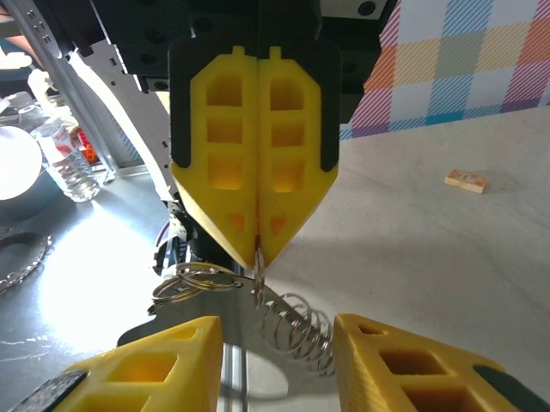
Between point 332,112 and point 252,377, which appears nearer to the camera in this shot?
point 332,112

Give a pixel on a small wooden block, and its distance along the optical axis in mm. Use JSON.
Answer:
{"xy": [466, 179], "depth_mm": 574}

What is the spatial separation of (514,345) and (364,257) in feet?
0.668

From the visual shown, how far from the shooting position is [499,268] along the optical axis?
0.462 meters

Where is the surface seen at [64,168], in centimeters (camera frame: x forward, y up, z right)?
(65.4, 7.5, -40.2)

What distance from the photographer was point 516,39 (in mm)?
675

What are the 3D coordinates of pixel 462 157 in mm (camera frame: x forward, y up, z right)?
(637, 95, 364)

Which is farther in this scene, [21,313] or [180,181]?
[21,313]

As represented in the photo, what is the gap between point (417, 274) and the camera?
0.474 metres

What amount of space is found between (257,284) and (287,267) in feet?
1.371

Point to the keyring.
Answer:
[259,276]

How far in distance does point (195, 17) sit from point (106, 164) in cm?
74.9

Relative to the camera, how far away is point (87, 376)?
6.3 cm

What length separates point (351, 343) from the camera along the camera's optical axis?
7.3 centimetres

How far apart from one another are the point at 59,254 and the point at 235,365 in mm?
405

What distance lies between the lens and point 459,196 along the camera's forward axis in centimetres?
56.9

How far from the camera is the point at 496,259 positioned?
0.472 m

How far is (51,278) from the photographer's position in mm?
571

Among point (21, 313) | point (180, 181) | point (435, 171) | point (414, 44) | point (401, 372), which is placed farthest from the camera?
point (414, 44)
